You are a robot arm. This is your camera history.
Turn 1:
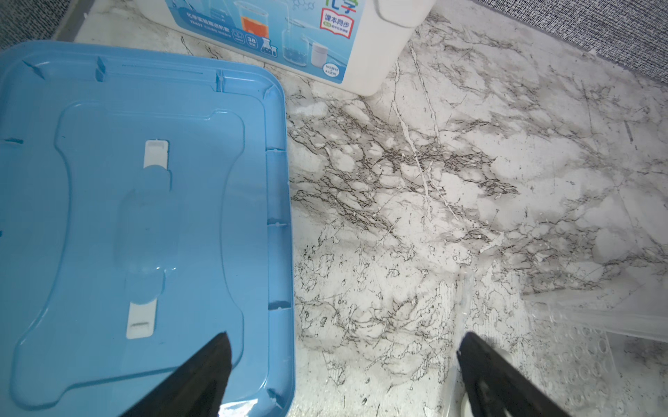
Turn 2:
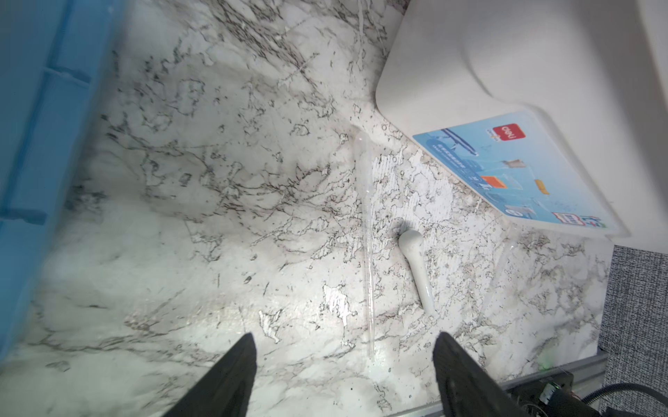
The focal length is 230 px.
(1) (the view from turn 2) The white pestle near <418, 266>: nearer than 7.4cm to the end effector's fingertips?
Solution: No
